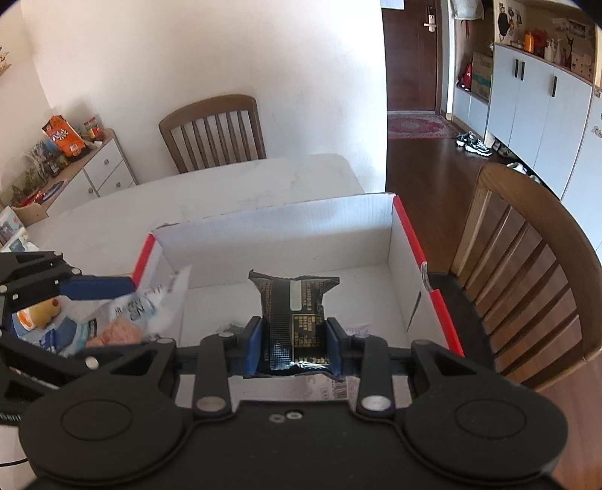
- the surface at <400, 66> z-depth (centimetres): 217.4
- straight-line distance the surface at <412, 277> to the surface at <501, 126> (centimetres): 230.5
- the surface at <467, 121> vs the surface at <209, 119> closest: surface at <209, 119>
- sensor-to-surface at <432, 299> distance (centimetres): 19.6
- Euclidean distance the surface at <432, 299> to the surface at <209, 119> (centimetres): 121.7
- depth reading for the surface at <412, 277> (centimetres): 24.2
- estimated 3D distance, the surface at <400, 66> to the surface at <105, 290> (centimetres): 302.6
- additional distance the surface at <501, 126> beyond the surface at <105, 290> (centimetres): 142.7
